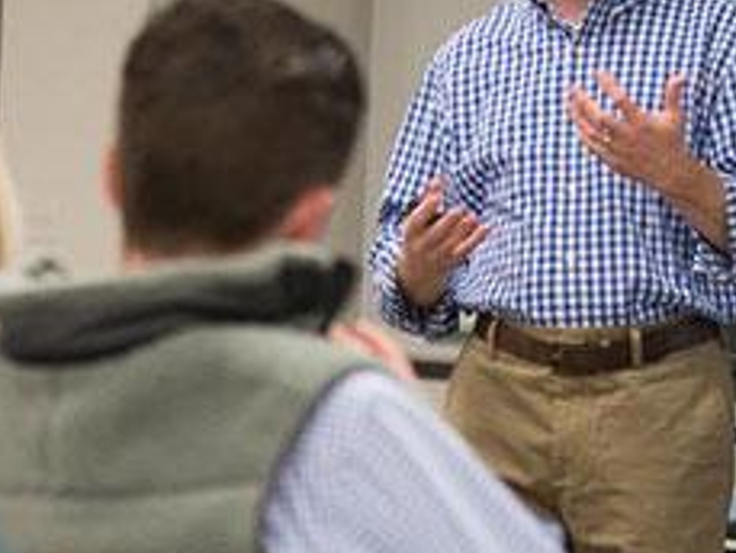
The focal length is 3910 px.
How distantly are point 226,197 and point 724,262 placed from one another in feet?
7.86

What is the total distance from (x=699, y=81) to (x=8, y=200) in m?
2.09

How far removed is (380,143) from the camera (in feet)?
36.6

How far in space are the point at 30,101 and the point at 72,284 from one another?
8.86 meters

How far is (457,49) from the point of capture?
534 cm

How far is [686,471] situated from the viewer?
5.00 m

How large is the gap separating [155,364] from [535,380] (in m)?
2.55

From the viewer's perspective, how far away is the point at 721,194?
498cm

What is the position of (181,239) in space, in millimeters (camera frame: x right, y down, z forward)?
(-131, -26, 2761)

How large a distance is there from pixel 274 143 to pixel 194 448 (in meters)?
0.27

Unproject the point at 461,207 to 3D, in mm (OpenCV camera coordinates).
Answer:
(122, -92, 5220)

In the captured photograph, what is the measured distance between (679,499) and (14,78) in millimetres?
6628

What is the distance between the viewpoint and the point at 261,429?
2.56 m

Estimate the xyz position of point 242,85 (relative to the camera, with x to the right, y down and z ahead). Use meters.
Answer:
(-0.09, -0.13, 2.75)

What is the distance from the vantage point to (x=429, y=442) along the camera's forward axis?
2.61 m

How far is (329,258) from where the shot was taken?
2619 mm

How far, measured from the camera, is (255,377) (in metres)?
2.57

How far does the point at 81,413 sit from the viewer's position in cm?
259
